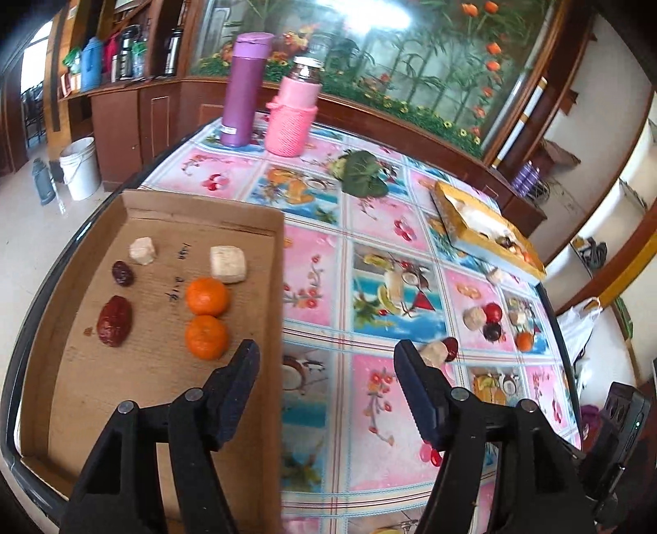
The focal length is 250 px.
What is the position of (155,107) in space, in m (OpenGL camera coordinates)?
(-0.913, 0.899, -0.877)

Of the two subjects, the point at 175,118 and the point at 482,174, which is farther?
the point at 482,174

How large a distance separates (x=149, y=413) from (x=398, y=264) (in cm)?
30.7

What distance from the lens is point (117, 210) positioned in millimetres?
207

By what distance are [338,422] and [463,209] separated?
0.498 metres

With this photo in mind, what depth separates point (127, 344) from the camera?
15.5 cm

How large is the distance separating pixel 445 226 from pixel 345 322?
1.003 feet

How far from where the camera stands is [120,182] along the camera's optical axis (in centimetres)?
111.9

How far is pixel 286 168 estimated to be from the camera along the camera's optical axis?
393 millimetres

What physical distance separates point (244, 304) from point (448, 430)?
193mm

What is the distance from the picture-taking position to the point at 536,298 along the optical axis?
1.348 feet

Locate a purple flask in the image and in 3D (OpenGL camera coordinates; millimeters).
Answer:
(245, 88), at (-137, 315, -318)

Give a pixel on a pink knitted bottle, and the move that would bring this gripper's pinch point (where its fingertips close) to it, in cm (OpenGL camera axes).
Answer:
(294,114), offset (-5.4, 30.1, -22.1)

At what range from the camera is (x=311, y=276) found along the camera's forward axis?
10.50 inches

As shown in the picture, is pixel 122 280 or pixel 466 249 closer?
pixel 122 280

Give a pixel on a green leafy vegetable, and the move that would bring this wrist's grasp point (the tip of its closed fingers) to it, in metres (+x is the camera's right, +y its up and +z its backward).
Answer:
(361, 173), offset (0.057, 0.204, -0.255)

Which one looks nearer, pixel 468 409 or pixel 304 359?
pixel 468 409

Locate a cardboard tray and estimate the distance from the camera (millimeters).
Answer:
[197, 206], 241 millimeters

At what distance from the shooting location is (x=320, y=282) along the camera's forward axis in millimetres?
265

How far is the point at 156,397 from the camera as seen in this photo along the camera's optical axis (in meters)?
0.141

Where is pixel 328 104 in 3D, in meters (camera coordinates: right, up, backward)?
(0.005, 0.834, -1.019)
